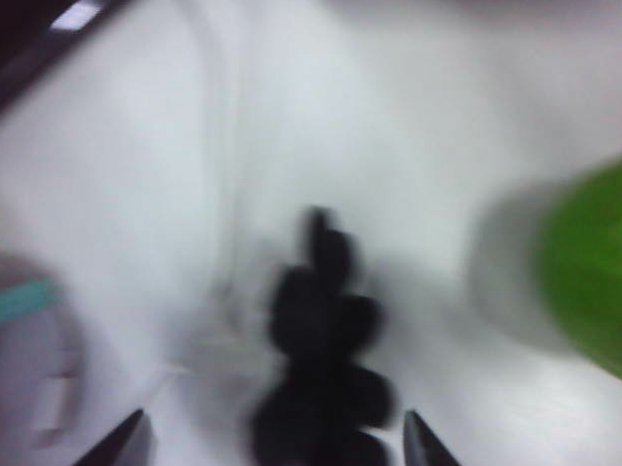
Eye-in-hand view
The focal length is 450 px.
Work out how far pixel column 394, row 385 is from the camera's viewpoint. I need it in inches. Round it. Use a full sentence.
The depth of pixel column 394, row 385 is 7 inches.
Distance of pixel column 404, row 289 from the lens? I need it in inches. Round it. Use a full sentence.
Along the camera's viewing axis, pixel column 404, row 289 is 7 inches out.
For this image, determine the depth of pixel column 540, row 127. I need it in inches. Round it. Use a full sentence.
Seen from the camera, pixel column 540, row 127 lies at a depth of 8 inches.
